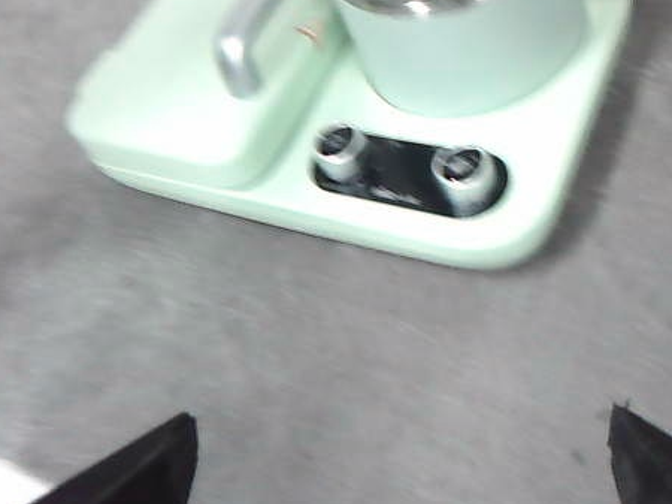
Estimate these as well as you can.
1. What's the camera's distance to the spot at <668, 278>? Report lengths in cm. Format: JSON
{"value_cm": 38}
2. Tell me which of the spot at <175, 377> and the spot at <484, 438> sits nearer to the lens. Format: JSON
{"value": "spot at <484, 438>"}
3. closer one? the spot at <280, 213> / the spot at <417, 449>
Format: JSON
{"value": "spot at <417, 449>"}
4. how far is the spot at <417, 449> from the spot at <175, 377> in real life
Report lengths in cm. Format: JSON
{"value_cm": 18}
